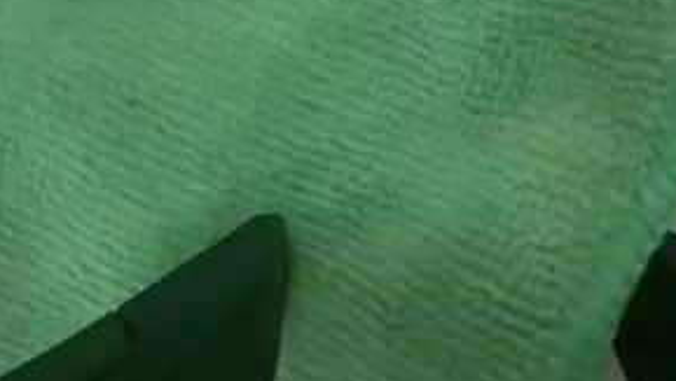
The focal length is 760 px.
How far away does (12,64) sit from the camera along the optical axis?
125 millimetres

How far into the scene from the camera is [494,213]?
9.8cm

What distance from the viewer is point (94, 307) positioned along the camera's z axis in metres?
0.120

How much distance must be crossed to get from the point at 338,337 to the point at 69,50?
63mm

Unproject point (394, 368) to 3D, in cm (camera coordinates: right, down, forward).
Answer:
(0.8, 2.3, 10.3)

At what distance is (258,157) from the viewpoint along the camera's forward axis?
0.365 feet

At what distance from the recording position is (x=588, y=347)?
9.2cm

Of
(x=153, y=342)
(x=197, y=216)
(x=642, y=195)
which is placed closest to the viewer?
(x=153, y=342)

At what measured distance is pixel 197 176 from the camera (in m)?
0.114

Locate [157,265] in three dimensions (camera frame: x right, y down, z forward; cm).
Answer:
(-2.7, 1.1, 11.6)

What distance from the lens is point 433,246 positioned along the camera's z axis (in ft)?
0.330

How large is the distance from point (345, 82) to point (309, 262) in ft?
0.084

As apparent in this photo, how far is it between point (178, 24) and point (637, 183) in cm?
7.1

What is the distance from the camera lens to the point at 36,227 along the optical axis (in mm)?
123

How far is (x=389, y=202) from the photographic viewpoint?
0.340 feet

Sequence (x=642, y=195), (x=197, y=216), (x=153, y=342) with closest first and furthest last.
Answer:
(x=153, y=342) < (x=642, y=195) < (x=197, y=216)

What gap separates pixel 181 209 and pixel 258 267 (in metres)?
0.028

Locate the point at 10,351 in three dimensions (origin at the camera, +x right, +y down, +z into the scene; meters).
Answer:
(-0.050, 0.025, 0.123)

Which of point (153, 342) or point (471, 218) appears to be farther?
point (471, 218)

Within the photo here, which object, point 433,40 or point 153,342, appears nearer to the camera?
point 153,342

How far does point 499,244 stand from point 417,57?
28 millimetres

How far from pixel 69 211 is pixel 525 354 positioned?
7.2 centimetres
